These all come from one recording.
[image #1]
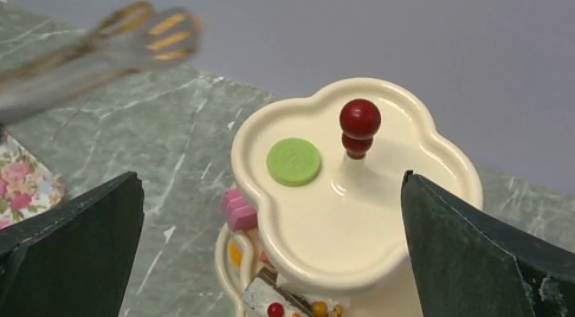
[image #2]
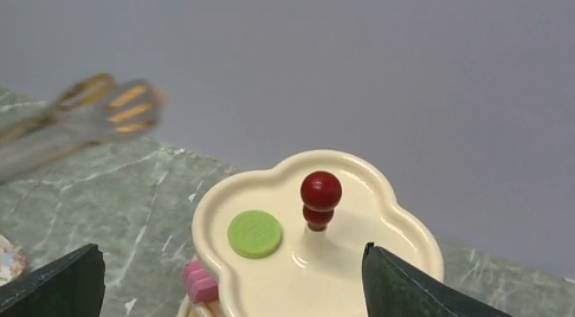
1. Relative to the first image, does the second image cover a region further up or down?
Up.
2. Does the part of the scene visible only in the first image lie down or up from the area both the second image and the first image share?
Down.
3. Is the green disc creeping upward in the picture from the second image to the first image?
Yes.
